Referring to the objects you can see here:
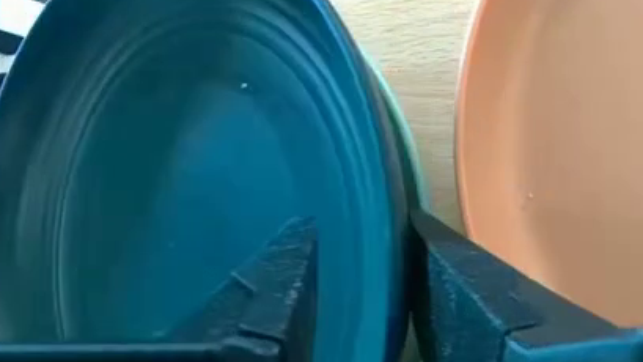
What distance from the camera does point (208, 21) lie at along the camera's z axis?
0.16 meters

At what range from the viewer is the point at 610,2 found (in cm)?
12.1

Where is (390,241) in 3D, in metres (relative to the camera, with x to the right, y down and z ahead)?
(0.013, 0.011, 0.099)

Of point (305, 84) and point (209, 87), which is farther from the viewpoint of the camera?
point (209, 87)

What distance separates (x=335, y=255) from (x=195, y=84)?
8.0 cm

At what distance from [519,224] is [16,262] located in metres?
0.19

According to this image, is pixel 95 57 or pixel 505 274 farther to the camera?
pixel 95 57

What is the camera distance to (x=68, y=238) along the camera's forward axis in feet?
0.67

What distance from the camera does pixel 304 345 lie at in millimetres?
75

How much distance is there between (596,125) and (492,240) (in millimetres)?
40

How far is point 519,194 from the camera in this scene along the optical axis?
12.0 centimetres

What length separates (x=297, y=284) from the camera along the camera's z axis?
73 millimetres

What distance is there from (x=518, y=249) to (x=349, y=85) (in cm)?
5.4

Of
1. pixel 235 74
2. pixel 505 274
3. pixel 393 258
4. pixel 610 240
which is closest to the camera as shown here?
pixel 505 274

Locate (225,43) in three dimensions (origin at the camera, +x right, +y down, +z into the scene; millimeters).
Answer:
(-31, -44, 161)

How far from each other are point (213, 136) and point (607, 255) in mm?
120

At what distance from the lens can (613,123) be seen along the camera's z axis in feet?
0.40

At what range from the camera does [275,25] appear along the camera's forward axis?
5.61 inches

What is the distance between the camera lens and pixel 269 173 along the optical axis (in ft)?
0.51

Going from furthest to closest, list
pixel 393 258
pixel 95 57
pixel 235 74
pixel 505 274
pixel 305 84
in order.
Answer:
pixel 95 57 > pixel 235 74 > pixel 305 84 > pixel 393 258 > pixel 505 274

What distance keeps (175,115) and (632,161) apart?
141mm

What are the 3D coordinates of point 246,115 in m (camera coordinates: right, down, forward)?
(-0.024, -0.021, 0.162)

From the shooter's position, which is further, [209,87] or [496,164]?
[209,87]
